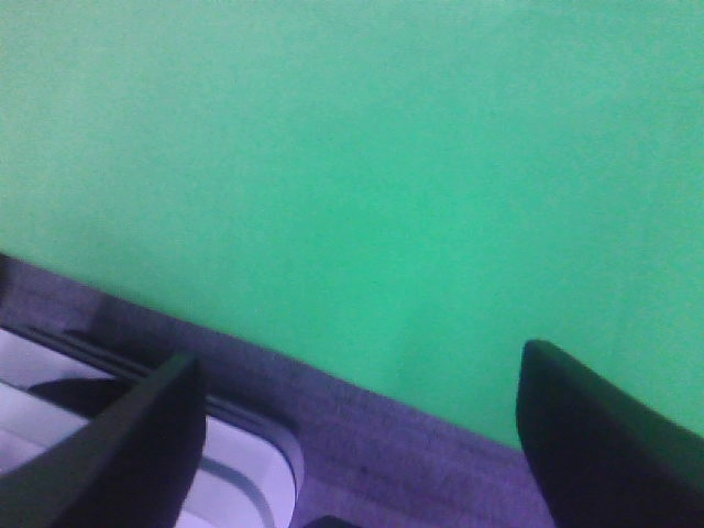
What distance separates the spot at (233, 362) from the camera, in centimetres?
29.9 cm

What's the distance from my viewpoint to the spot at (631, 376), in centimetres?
29.1 cm

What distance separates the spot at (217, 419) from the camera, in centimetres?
28.1 cm

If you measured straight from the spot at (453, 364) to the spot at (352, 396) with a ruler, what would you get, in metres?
0.057 m

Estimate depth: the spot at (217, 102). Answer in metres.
0.318 m

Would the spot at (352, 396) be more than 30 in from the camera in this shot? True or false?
false

